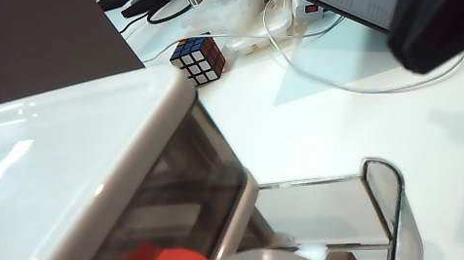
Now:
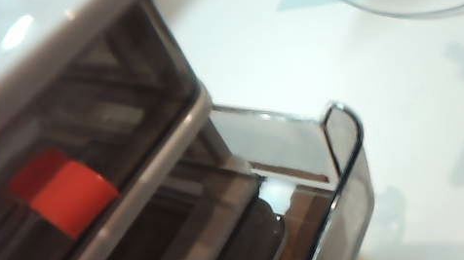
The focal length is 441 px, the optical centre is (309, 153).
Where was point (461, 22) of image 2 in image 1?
[443, 89]
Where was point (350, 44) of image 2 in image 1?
[346, 123]
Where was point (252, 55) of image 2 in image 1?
[258, 148]
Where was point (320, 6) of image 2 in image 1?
[312, 94]
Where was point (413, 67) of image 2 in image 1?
[408, 135]
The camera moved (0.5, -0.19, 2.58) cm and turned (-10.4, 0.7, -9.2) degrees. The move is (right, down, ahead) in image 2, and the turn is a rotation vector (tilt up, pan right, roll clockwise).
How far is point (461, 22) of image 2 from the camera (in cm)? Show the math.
Same point in image 1: (443, 89)
Lens distortion: small
With the camera's turn undone = (443, 89) rotated by (10.4, -0.7, 9.2) degrees = (458, 28)
Shift in y = 28 - 22 = 6 px, too small to triangulate
Depth ~ 44.7 cm
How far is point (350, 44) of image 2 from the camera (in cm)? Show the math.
Same point in image 1: (346, 123)
Lens distortion: small
With the camera's turn undone = (346, 123) rotated by (10.4, -0.7, 9.2) degrees = (353, 47)
Shift in x = 353 - 350 = 3 px, too small to triangulate
Depth ~ 47.5 cm
